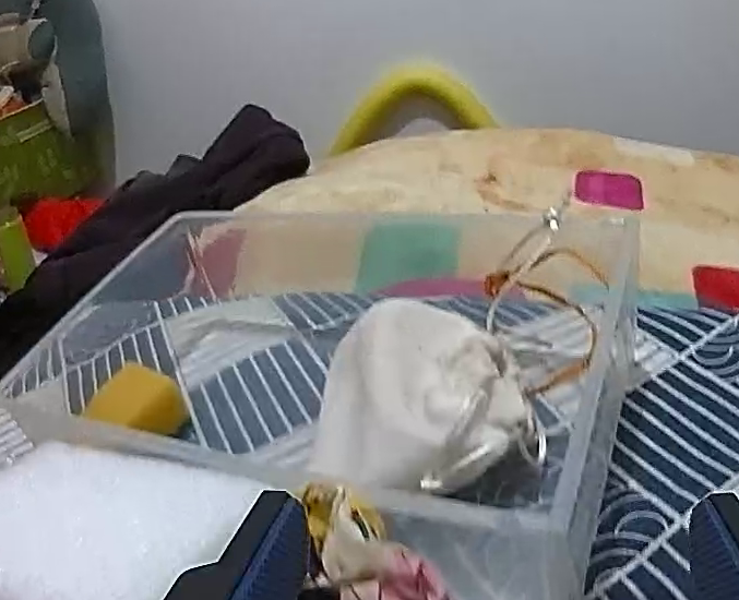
Prompt: how far away is the surface at (x=320, y=427) from the camera in this shot
A. 155 mm
B. 294 mm
Response: B.

Prompt: Work out how far the surface at (x=2, y=261) is from the camera's viewpoint.
A. 1078 mm
B. 4226 mm
C. 2135 mm
Response: A.

Prompt: What's the camera's distance to the surface at (x=243, y=241)?
A. 373 mm
B. 214 mm
Response: A.

Prompt: If I'm looking through this camera, how far away is the surface at (x=310, y=11)?
A. 1580 mm
B. 745 mm
Response: A.

Prompt: Which is the far one, the surface at (x=393, y=458) or the surface at (x=347, y=402)?
A. the surface at (x=347, y=402)
B. the surface at (x=393, y=458)
Response: A.

Prompt: Guess how far the surface at (x=81, y=217) is from the lens.
A. 1908 mm
B. 1191 mm
Response: B.

Prompt: Next, the distance between the surface at (x=320, y=427) and the surface at (x=81, y=217).
A. 142 mm
B. 543 mm
C. 1062 mm
D. 278 mm
Response: C.

